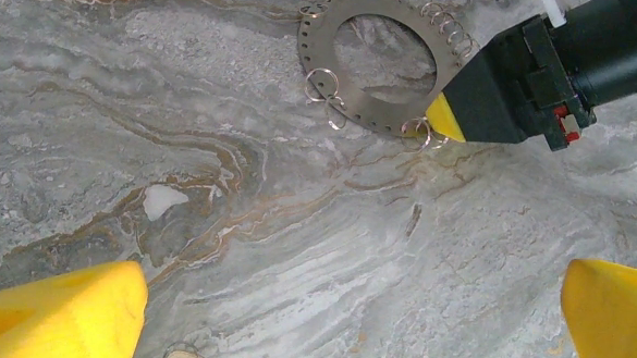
Query: Compute the lateral displacement of the perforated metal plate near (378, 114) from the center of the fingertips.
Result: 0.019 meters to the right
Query: remaining fingertip advance to the perforated metal plate?
Result: 0.206 meters
